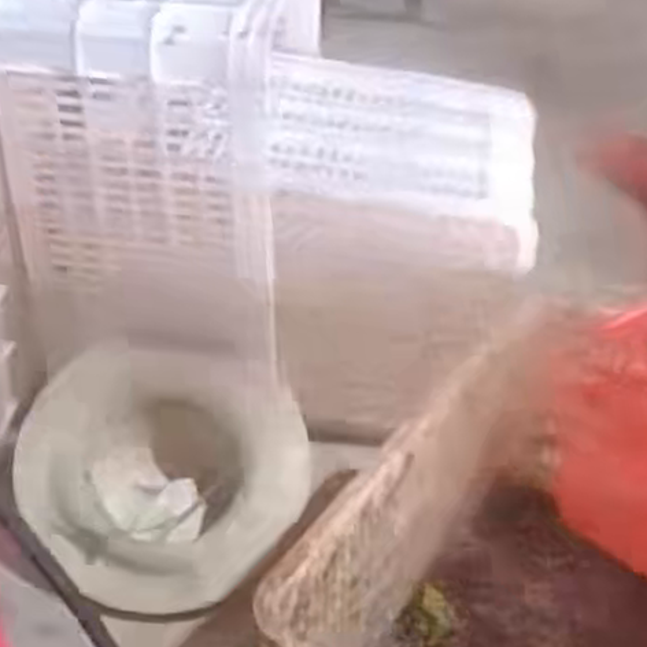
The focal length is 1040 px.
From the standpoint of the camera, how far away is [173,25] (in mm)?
949

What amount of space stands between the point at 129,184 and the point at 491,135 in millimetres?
412

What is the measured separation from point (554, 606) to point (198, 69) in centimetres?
63.0

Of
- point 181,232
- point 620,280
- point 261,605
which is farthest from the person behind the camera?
point 620,280

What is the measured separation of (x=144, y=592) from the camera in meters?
1.06

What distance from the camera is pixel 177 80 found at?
0.97 m

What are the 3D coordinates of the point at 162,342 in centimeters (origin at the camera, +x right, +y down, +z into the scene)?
(-18.2, 2.2, 118.4)

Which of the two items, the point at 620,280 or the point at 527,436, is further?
the point at 620,280

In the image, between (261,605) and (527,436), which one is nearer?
(261,605)

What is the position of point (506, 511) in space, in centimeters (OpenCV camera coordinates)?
(19.5, 20.1, 109.9)

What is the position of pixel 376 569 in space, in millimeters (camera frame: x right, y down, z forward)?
(47, 219, 915)

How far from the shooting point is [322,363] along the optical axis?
3.952 feet

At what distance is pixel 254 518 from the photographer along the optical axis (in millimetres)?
1074

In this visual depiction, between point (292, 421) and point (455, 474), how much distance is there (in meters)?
0.18

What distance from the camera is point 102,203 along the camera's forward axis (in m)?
1.10

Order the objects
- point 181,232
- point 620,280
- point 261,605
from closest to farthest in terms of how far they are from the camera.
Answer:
point 261,605, point 181,232, point 620,280

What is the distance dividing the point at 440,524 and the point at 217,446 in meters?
0.26

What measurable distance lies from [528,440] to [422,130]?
1.224ft

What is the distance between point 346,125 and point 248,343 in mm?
267

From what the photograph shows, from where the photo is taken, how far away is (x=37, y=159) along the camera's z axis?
1.07m

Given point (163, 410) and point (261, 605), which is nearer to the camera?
point (261, 605)

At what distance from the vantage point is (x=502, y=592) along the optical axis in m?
1.06

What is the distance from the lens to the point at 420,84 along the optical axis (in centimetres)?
126.3
